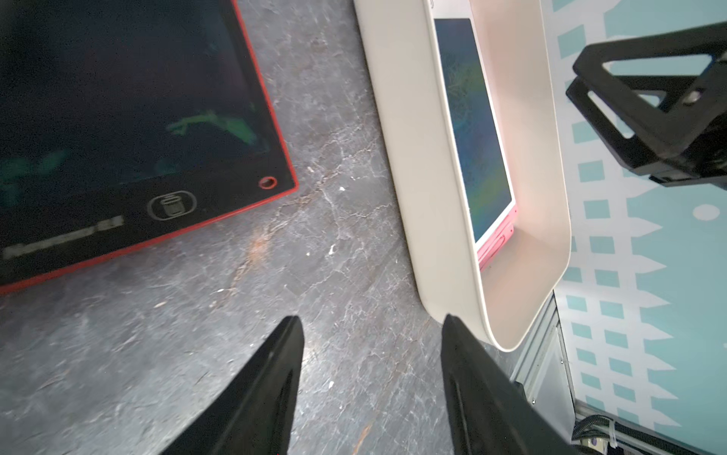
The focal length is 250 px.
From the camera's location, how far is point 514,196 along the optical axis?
382 millimetres

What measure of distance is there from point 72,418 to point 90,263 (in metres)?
0.061

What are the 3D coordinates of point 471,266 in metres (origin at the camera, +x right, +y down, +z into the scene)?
(0.080, 0.031, 0.189)

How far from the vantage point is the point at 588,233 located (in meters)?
0.432

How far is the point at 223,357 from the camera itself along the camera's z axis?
0.145m

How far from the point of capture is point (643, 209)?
375 millimetres

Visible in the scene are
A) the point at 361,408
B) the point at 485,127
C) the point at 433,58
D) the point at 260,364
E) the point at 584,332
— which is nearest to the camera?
the point at 260,364

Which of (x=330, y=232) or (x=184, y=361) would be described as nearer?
(x=184, y=361)

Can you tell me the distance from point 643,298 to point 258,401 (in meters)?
0.602

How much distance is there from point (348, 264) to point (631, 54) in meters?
0.243

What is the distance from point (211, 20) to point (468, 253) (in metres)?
0.223

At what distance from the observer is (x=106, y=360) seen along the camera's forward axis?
116 millimetres

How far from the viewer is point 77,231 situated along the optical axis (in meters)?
0.113

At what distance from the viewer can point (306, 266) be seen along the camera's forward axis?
18.4 centimetres

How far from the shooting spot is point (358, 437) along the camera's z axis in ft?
0.641

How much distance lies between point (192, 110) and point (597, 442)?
0.825m

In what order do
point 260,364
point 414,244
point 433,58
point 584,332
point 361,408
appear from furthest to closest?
point 584,332 → point 414,244 → point 361,408 → point 433,58 → point 260,364

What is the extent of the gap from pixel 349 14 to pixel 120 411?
30.7cm

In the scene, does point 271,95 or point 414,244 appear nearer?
point 271,95

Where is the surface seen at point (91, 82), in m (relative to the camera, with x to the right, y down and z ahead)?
(-0.131, -0.063, 0.121)

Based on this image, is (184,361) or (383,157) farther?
(383,157)

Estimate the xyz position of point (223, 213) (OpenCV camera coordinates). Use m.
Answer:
(-0.084, -0.005, 0.152)

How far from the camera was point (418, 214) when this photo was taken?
22.5 centimetres
